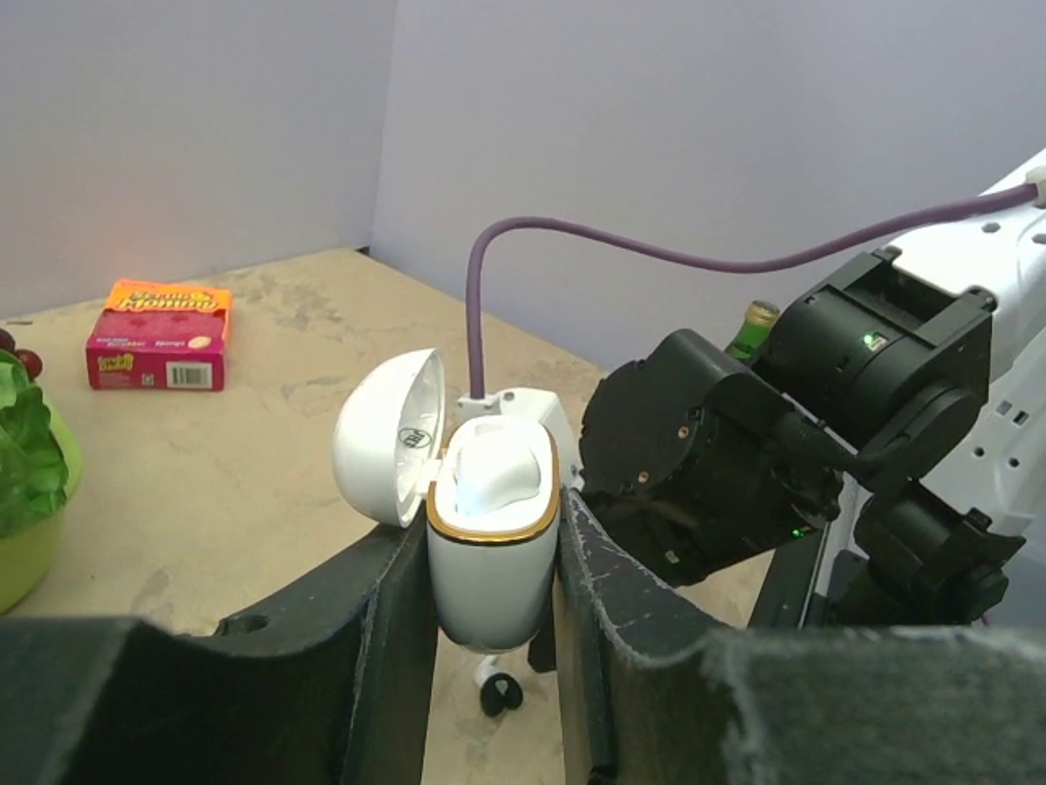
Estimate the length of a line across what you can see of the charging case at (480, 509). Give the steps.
True span: about 5.0 cm
Opposite edges: (376, 370), (548, 601)
Apparent span = sqrt((548 - 376)^2 + (601 - 370)^2) = 288 px
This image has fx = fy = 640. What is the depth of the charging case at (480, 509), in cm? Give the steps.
Depth = focal length * true span / apparent span = 640 * 5.0 / 288 = 11.1 cm
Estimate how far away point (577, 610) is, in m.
0.08
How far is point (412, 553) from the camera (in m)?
0.10
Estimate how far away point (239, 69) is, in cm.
68.7
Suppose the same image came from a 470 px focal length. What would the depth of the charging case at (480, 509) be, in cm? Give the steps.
Depth = focal length * true span / apparent span = 470 * 5.0 / 288 = 8.2 cm
